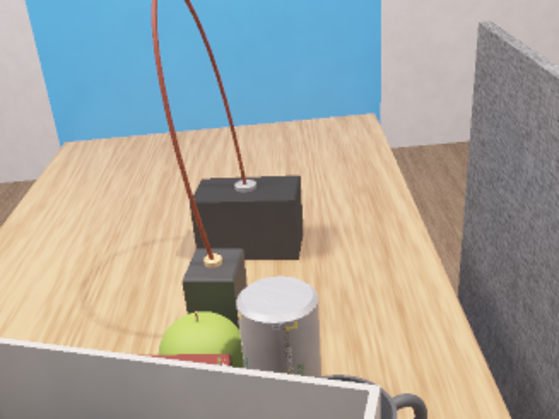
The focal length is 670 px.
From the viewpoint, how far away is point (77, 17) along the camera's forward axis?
4.009 ft

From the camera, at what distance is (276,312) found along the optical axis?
51.8cm

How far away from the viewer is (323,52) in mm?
1262

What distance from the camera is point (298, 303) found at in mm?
526

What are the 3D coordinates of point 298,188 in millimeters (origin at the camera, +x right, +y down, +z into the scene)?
(22, -24, 829)

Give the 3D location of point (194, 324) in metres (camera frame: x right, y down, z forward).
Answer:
(-0.077, 0.103, 0.589)

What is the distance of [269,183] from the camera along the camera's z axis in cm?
83.9

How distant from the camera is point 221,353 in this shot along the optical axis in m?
0.574

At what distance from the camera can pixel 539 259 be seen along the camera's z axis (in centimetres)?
101.8

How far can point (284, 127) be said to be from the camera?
4.223 feet

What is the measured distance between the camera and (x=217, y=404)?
0.394m
